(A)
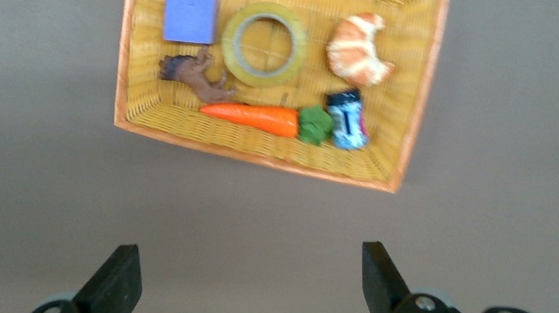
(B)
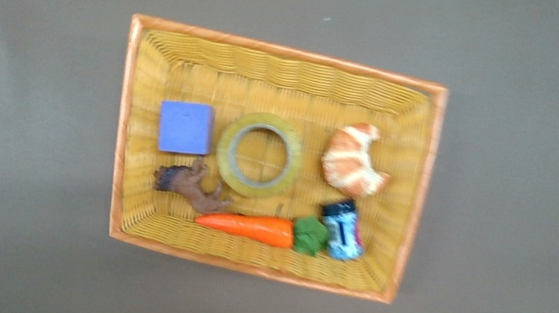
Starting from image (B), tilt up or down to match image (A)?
Down.
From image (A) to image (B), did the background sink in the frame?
Yes.
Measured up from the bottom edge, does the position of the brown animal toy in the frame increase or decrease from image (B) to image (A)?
Increase.
